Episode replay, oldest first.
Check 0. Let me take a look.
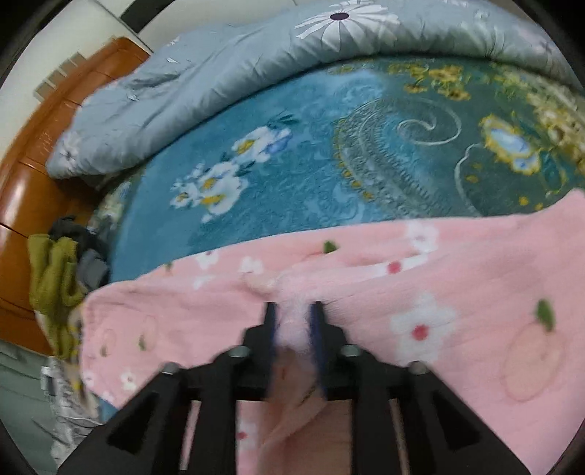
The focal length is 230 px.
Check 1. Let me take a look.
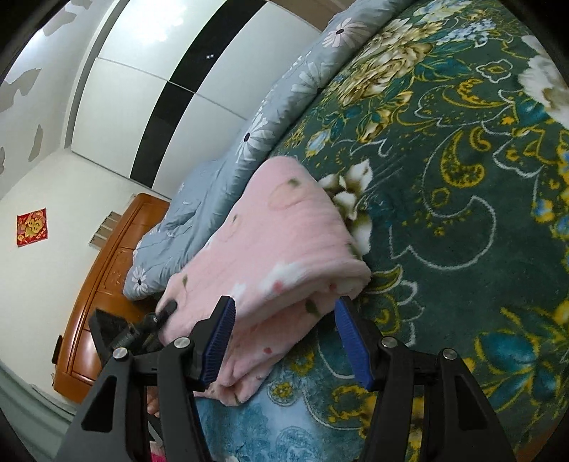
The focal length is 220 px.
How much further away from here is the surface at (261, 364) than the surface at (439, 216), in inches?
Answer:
3.2
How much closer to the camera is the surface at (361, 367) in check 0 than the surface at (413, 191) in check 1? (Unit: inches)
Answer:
3.7
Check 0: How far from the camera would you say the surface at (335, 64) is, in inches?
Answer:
11.2
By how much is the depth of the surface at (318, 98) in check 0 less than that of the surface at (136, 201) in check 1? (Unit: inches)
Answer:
51.3
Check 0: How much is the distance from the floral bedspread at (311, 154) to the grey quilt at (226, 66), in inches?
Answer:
14.4
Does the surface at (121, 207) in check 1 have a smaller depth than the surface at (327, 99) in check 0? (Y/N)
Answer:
N
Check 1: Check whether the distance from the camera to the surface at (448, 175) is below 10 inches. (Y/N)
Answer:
Y
